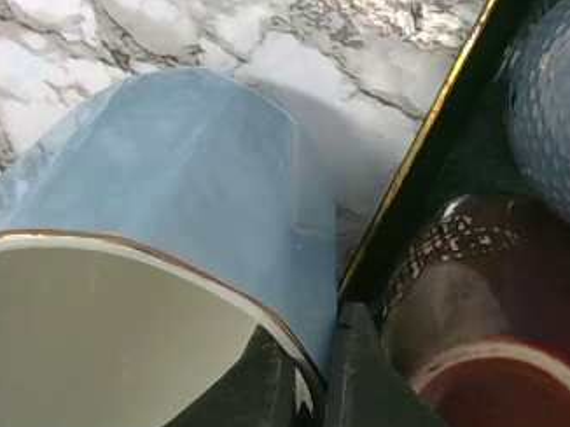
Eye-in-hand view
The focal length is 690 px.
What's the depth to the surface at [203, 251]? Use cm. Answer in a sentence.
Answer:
The depth of the surface at [203, 251] is 11.0 cm.
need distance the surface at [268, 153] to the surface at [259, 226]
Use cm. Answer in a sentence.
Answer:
Taking depth into account, the surface at [268, 153] and the surface at [259, 226] are 3.0 cm apart.
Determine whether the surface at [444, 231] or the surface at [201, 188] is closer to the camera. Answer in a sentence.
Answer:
Of the surface at [444, 231] and the surface at [201, 188], the lower depth value goes to the surface at [201, 188].
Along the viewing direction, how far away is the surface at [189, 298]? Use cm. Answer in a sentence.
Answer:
The depth of the surface at [189, 298] is 16.7 cm.
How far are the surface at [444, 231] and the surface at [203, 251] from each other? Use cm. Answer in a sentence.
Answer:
The real-world distance between the surface at [444, 231] and the surface at [203, 251] is approximately 8.4 cm.
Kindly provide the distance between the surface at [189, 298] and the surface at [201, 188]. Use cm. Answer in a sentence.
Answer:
The surface at [201, 188] lies at a distance from the surface at [189, 298] of about 5.0 cm.
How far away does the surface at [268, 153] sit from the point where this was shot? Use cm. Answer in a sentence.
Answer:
Relative to the camera, the surface at [268, 153] sits at a depth of 15.2 cm.
